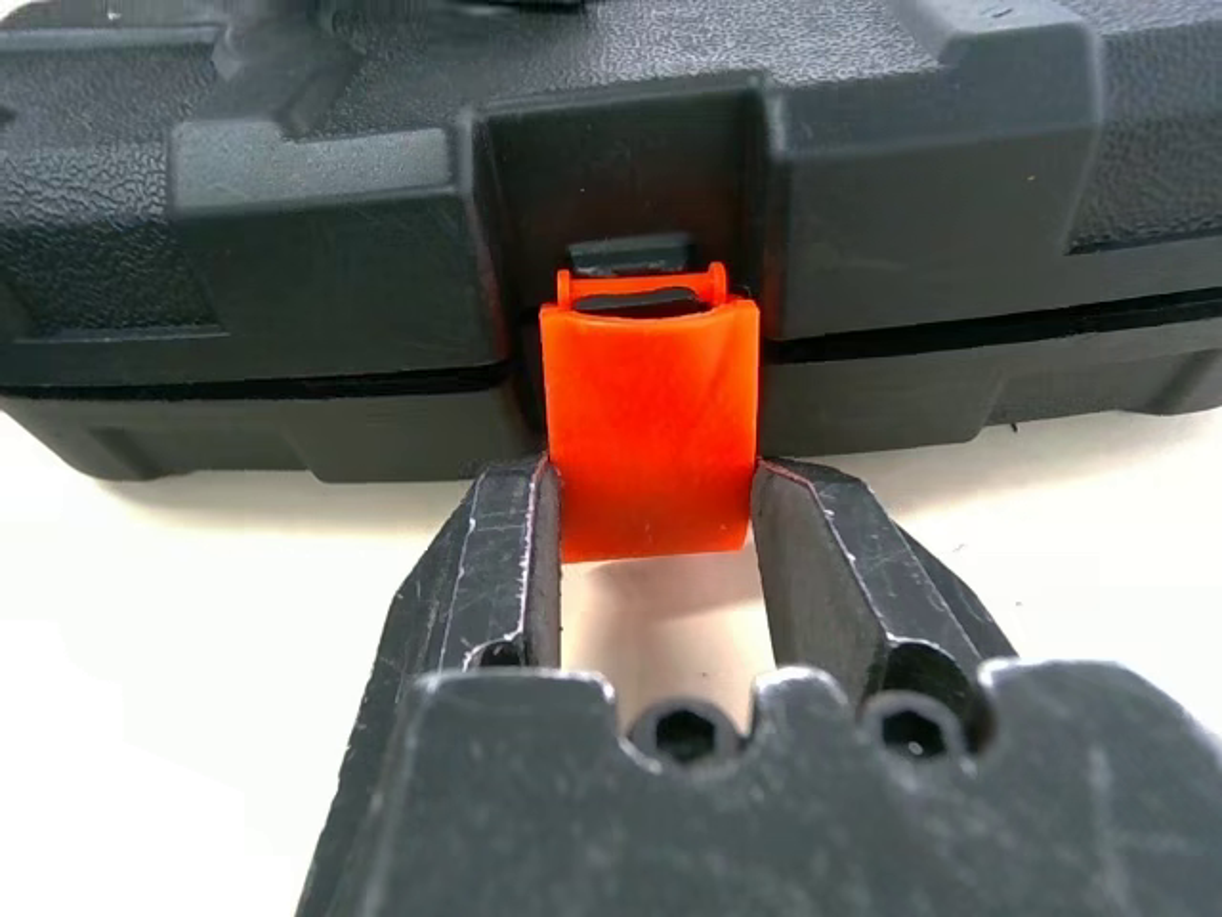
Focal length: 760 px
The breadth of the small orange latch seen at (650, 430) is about 28 millimetres.
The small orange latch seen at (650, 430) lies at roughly 98 millimetres from the camera.
